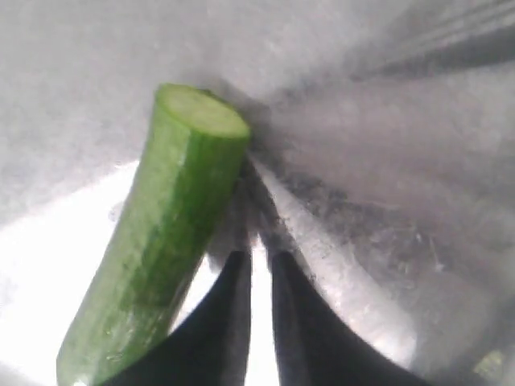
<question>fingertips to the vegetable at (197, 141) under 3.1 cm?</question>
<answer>No</answer>
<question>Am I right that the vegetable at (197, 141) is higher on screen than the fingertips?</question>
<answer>Yes</answer>
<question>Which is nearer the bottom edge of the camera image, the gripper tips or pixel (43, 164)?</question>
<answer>The gripper tips</answer>
